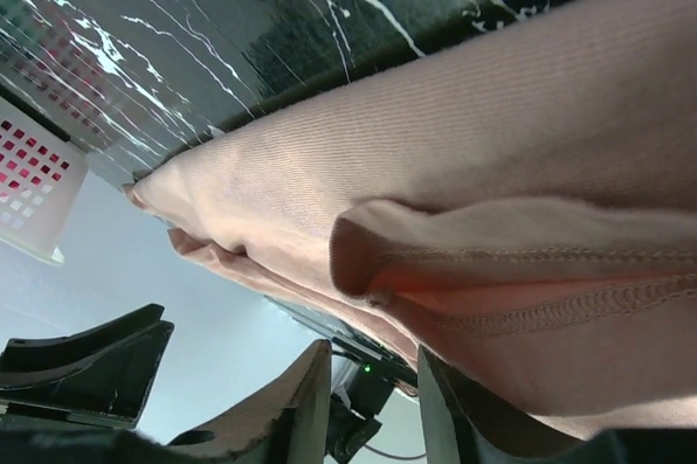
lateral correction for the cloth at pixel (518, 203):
right
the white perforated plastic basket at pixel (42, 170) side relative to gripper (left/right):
left
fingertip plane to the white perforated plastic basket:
27.2cm
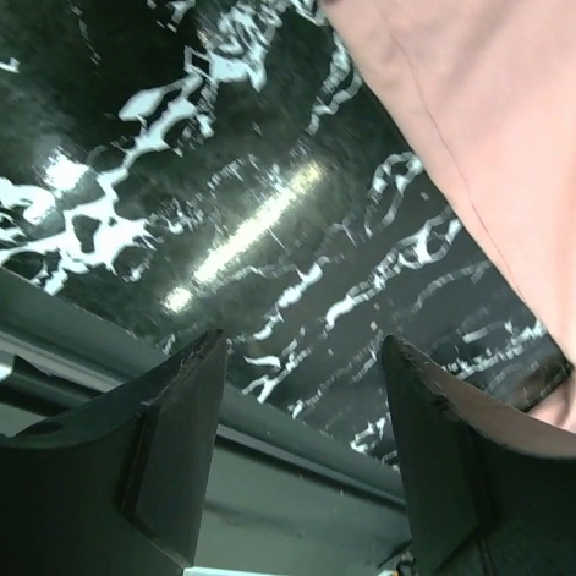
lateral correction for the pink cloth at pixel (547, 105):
right
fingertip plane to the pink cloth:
13.1cm
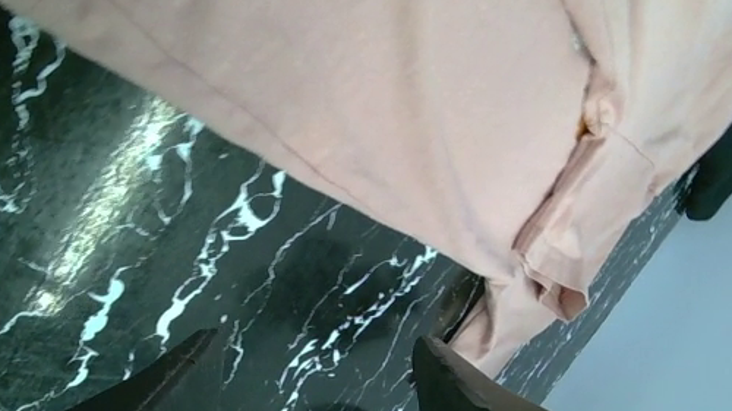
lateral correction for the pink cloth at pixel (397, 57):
right
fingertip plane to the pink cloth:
15.1cm
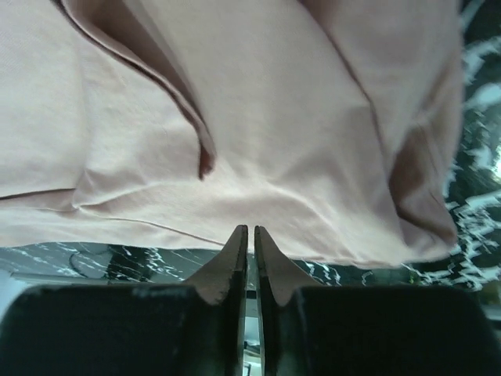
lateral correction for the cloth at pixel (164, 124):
left
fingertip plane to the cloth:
3.6cm
